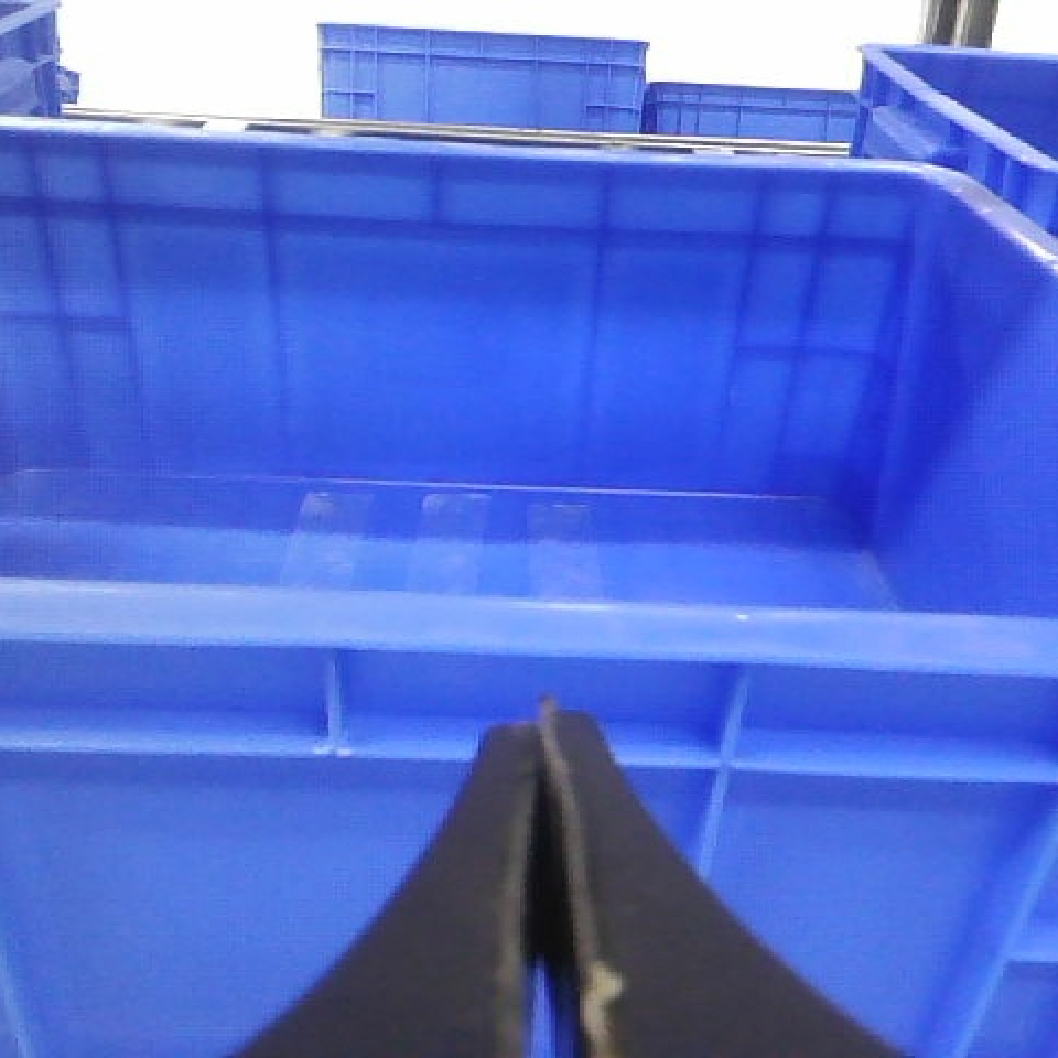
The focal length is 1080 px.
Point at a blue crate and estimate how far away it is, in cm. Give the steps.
Location: (382, 71)
Opposite edges: (322, 70), (641, 88)
Apparent span = √((641 - 322)² + (88 - 70)²) = 320 px
True span ≈ 34.8 cm
Distance from the camera = focal length · true span / apparent span = 1080 · 34.8 / 320 = 117.5 cm
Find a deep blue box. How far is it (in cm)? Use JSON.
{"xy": [818, 115], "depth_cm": 142.8}
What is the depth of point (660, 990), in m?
0.068
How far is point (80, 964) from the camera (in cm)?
21.3
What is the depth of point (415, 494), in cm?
48.7
